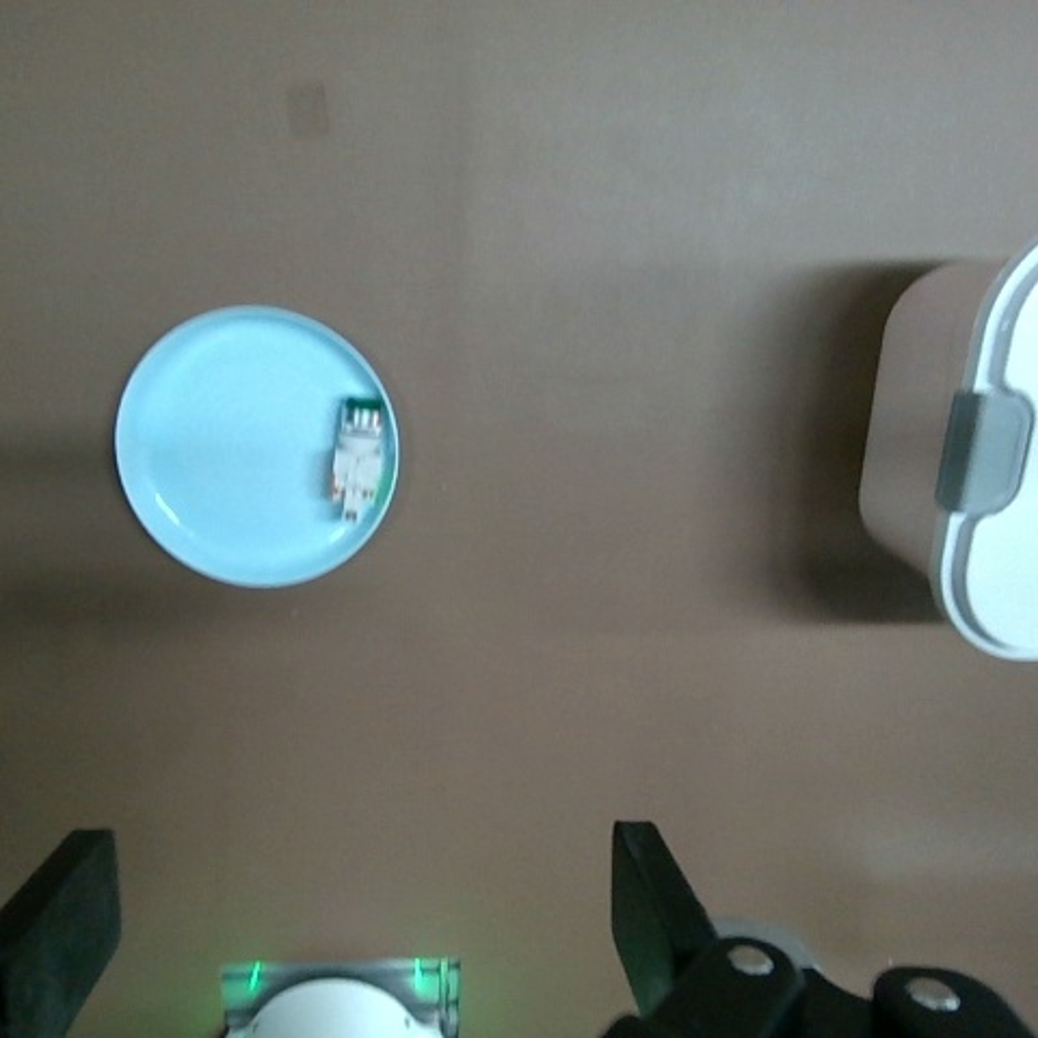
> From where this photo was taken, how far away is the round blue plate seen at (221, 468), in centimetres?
56.6
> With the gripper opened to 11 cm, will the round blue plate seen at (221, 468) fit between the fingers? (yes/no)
No
